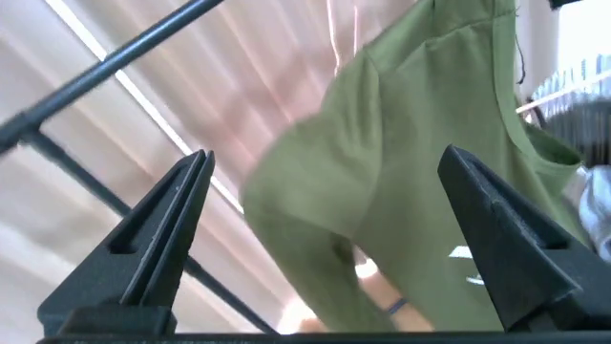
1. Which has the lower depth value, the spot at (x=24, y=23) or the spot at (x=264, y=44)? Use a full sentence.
The spot at (x=24, y=23) and the spot at (x=264, y=44) differ in depth, and the closer of them is the spot at (x=24, y=23).
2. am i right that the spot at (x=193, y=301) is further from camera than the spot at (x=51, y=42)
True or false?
true
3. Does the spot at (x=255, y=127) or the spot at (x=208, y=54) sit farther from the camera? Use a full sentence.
For the spot at (x=255, y=127) versus the spot at (x=208, y=54), the deeper object is the spot at (x=255, y=127).
